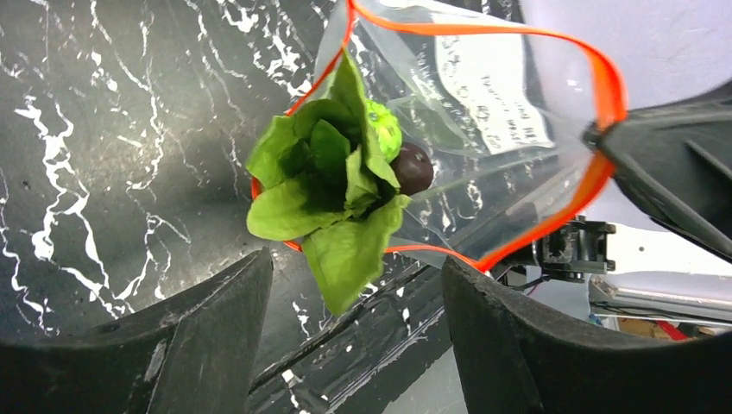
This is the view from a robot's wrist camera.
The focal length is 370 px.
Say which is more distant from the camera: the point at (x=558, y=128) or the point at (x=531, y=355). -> The point at (x=558, y=128).
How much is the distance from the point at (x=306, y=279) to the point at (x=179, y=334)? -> Approx. 12.4 inches.
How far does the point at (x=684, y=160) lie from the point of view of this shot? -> Approx. 6.2 inches.
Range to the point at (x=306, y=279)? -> Approx. 15.2 inches.
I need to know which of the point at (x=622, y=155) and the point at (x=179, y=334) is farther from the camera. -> The point at (x=622, y=155).
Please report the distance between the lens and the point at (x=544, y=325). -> Approx. 2.9 inches.
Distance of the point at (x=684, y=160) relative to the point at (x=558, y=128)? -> Approx. 2.1 inches.
